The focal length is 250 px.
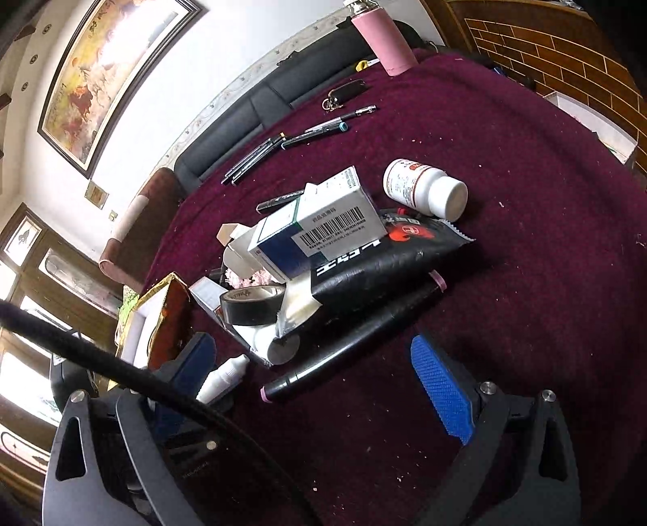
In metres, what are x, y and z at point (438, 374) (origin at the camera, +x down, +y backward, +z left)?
(0.042, -0.081, -0.049)

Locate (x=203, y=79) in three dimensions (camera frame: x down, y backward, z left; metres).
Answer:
(-1.200, -1.166, 0.698)

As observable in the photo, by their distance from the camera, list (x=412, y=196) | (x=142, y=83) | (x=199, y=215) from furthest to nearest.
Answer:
(x=142, y=83) > (x=199, y=215) > (x=412, y=196)

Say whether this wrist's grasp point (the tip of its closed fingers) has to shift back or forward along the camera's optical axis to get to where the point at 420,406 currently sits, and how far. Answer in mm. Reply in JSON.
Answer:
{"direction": "back", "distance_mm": 21}

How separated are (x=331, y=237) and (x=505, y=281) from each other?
10.5cm

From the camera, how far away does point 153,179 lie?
151.1 cm

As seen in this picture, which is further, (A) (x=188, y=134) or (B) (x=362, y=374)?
(A) (x=188, y=134)

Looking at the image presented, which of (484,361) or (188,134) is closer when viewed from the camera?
(484,361)

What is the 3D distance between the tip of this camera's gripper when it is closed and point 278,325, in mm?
37

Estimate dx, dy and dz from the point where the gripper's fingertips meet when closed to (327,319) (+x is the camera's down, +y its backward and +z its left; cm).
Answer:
(-0.4, -2.0, -0.8)

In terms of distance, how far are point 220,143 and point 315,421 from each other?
5.152 ft

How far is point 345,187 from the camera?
0.122 m

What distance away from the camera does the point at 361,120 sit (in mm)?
312

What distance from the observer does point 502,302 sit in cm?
10.7

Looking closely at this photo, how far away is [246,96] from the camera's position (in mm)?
1196

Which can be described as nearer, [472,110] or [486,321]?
[486,321]

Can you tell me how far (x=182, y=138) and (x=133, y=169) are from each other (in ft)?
1.922

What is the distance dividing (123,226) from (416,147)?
1.607 meters

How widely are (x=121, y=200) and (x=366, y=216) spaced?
8.440 feet

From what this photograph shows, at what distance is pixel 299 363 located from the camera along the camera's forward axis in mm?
157

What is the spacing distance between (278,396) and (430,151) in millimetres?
244

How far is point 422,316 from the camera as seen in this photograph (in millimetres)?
136

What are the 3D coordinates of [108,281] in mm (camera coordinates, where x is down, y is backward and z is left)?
(193, -2430, 2608)

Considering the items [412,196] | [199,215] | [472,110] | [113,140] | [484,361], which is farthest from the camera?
[113,140]

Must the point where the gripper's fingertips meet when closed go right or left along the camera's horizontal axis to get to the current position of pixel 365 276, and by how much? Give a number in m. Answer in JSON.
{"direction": "right", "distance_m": 0.027}

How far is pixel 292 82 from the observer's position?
1089 millimetres

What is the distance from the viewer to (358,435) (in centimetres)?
11.8
